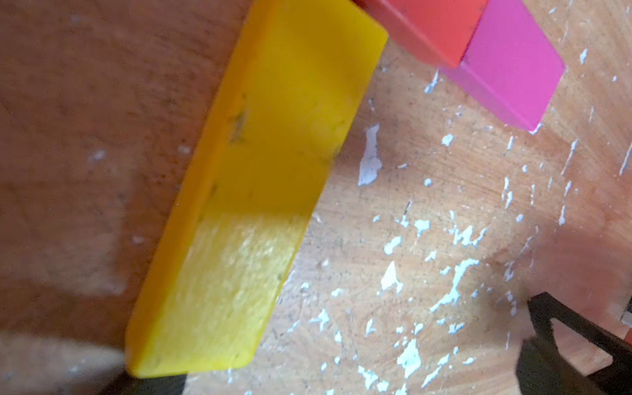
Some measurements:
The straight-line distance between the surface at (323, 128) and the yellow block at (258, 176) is 1.8 centimetres.
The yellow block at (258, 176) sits 7.9 centimetres from the camera.
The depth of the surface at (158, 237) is 8.8 centimetres.
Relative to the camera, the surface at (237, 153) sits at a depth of 7.5 centimetres.
